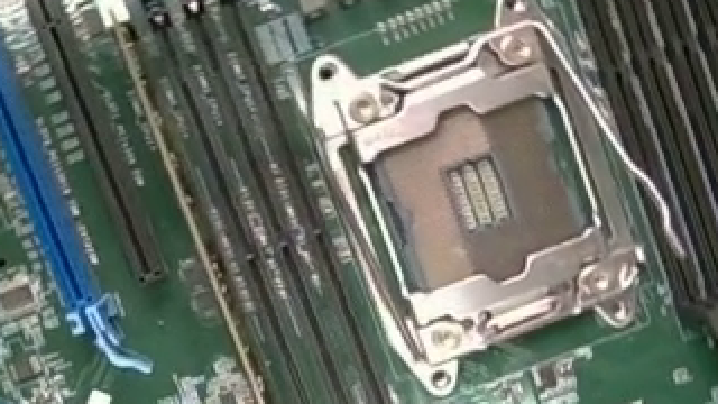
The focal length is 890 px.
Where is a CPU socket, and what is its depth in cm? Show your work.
Location: (465, 155)
Edges: (432, 55), (534, 328)
Size in pixels = √((534 − 432)² + (328 − 55)²) = 291 px
Actual size ≈ 8.3 cm
Distance = focal length × actual size / size in pixels = 890 × 8.3 / 291 = 25.4 cm
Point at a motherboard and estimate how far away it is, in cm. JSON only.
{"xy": [281, 120], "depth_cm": 25.1}
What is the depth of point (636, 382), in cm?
26.1
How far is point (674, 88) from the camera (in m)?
0.251
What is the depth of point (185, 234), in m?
0.255
